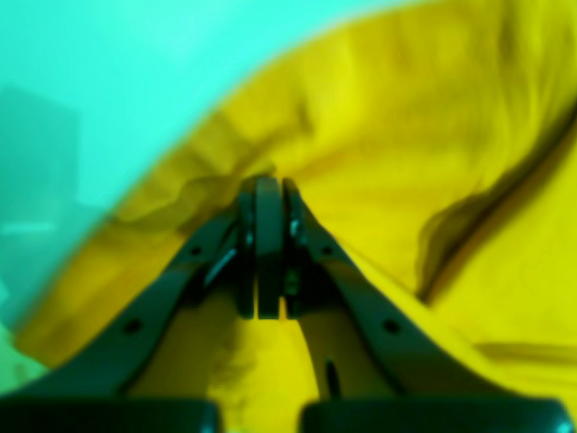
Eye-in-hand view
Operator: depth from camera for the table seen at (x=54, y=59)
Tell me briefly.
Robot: Measured from the camera, the table seen at (x=54, y=59) is 3.8 in away.
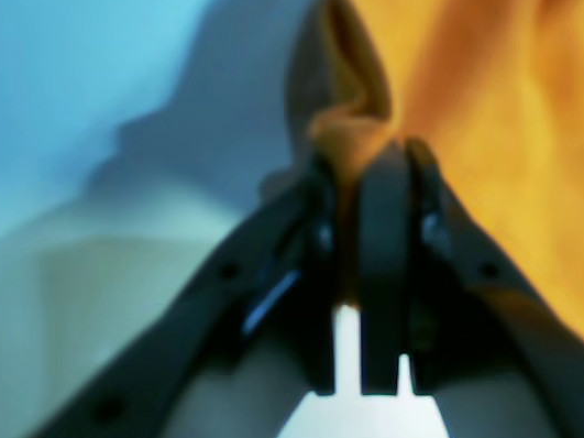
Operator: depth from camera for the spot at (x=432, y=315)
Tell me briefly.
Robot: Measured from the camera, the spot at (x=432, y=315) is 3.6 in away.
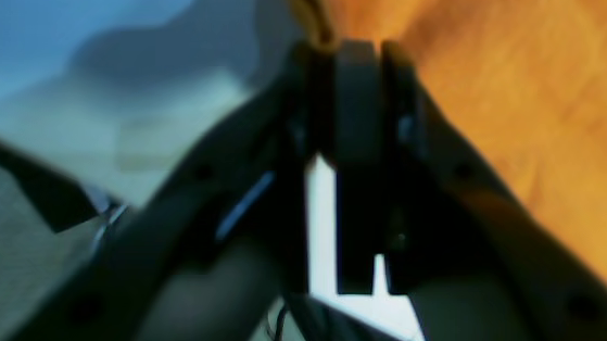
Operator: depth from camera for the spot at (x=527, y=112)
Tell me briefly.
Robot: Measured from the camera, the spot at (x=527, y=112) is 6.1 in away.
